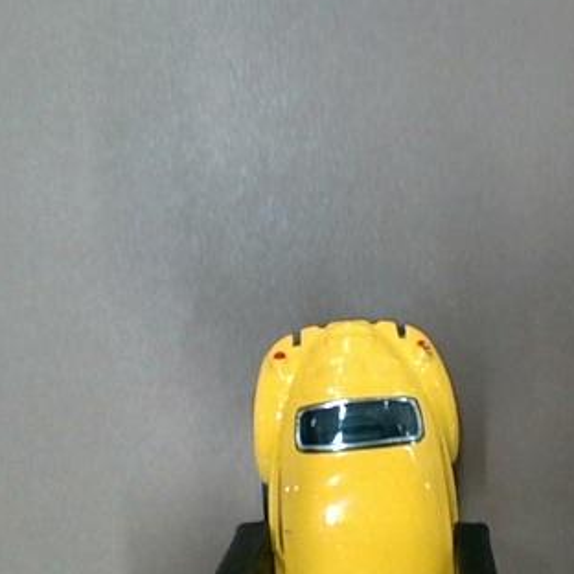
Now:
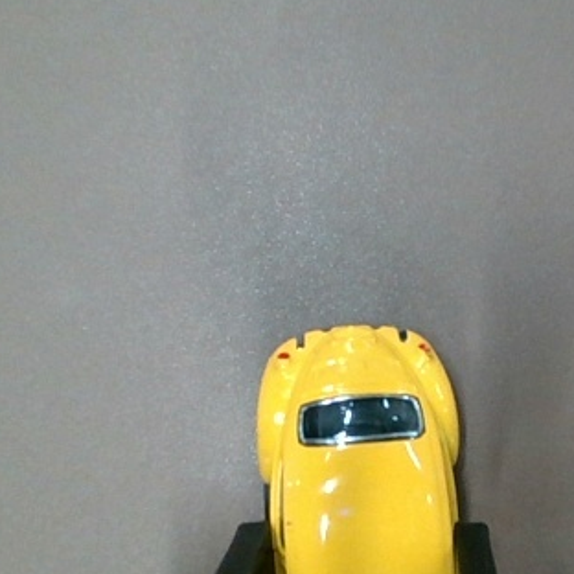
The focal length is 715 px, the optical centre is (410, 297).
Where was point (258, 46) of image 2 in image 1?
out of view
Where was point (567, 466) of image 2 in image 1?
[546, 39]
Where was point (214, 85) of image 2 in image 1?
out of view
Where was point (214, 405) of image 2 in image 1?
[187, 0]
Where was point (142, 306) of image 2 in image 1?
out of view
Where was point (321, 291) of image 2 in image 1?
out of view
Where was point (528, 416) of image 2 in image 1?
out of view
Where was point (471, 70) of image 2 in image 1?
out of view
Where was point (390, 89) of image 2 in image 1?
out of view
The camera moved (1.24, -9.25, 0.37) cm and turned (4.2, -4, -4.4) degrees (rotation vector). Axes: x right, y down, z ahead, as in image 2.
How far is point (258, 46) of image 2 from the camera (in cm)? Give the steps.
Same point in image 1: out of view, so can't triangulate
Depth ≈ 18.9 cm
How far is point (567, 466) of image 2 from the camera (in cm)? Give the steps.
Same point in image 1: (546, 39)
Lens distortion: small
With the camera's turn undone = (546, 39) rotated by (-4.2, 4, 4.4) degrees = (612, 106)
Shift in y = 106 − 466 = -360 px
Pixels from centre = 106 − 297 = -191 px
Depth = (focal length × move down − pixels from centre × move ahead) / shift = (715 × (-9.25) − (-191) × 0.37) / (-360) = (-6613.75 − (-70.67)) / (-360) = -6543.08 / (-360) = 18.2 cm
